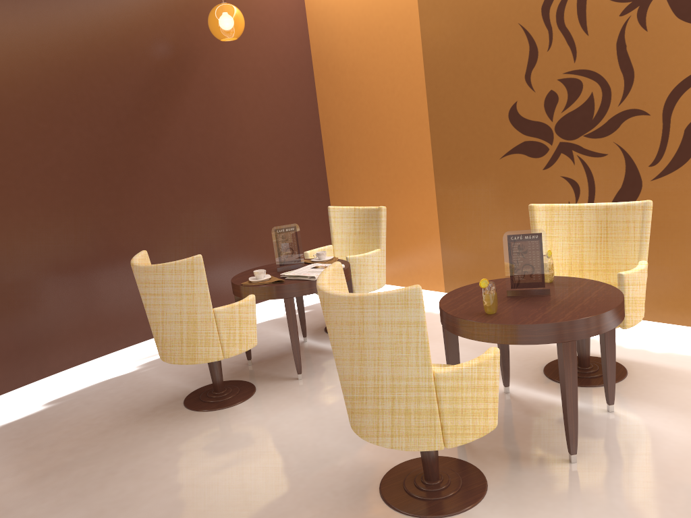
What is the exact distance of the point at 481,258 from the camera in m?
5.09

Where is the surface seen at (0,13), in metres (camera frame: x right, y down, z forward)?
(-2.42, -1.73, 4.20)

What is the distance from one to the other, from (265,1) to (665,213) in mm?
4086

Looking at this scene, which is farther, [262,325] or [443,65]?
[262,325]

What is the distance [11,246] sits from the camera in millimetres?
4282

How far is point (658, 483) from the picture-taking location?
8.15 ft

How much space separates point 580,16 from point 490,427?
3003 millimetres

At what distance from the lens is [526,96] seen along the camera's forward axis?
175 inches

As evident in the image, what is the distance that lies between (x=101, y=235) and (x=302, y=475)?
2.88 metres

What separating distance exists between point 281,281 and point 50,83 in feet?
7.67

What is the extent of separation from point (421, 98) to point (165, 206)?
2.42 metres

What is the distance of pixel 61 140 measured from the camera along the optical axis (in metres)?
4.55

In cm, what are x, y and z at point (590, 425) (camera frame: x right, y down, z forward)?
(124, 84, 302)

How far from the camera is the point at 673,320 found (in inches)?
156

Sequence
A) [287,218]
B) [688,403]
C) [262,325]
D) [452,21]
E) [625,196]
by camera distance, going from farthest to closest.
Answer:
[287,218] > [262,325] > [452,21] > [625,196] > [688,403]

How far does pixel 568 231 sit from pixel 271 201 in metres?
3.09

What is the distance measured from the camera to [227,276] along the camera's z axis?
5.70 metres

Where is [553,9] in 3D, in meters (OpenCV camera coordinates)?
(1.44, -1.73, 4.15)

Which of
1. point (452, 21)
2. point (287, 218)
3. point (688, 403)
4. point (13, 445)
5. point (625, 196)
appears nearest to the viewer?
point (688, 403)

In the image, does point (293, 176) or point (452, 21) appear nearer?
point (452, 21)

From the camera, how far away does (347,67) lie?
19.1ft

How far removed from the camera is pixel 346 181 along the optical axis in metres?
6.21

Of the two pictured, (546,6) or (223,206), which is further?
(223,206)
